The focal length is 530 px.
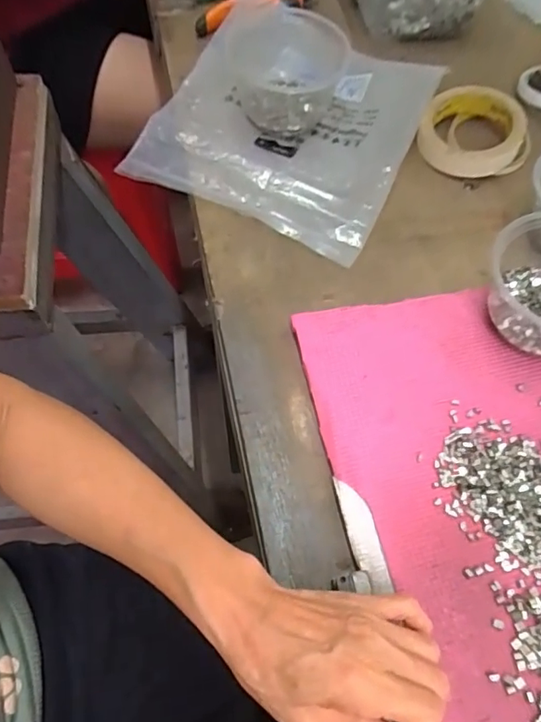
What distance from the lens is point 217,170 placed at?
1.734 feet

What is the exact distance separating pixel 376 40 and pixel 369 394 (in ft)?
1.45

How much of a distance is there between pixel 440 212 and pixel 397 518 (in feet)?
0.98

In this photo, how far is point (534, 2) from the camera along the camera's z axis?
0.68 metres

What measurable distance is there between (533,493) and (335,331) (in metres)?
0.19

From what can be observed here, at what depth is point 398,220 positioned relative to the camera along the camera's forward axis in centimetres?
50.6

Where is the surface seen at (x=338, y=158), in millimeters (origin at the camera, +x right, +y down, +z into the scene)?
(67, -190, 541)

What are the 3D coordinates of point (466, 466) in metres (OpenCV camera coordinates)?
(0.143, 0.078, 0.374)

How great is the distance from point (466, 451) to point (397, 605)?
0.443 ft

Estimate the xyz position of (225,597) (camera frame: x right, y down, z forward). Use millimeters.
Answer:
(-25, 131, 279)

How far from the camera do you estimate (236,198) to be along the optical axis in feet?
1.68

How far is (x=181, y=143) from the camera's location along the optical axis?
540mm

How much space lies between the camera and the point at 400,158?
52.8cm

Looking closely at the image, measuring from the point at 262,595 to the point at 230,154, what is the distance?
0.41m

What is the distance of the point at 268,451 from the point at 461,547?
153 mm

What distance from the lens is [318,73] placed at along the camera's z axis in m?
0.57

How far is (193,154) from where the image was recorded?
0.53 m

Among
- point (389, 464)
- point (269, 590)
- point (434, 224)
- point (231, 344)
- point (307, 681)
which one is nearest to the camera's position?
point (307, 681)

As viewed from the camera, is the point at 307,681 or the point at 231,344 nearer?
the point at 307,681

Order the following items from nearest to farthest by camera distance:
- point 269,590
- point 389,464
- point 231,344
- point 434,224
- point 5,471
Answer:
1. point 269,590
2. point 5,471
3. point 389,464
4. point 231,344
5. point 434,224

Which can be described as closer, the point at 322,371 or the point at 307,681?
the point at 307,681

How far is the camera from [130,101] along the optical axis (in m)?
0.83

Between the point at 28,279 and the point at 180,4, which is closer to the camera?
the point at 28,279
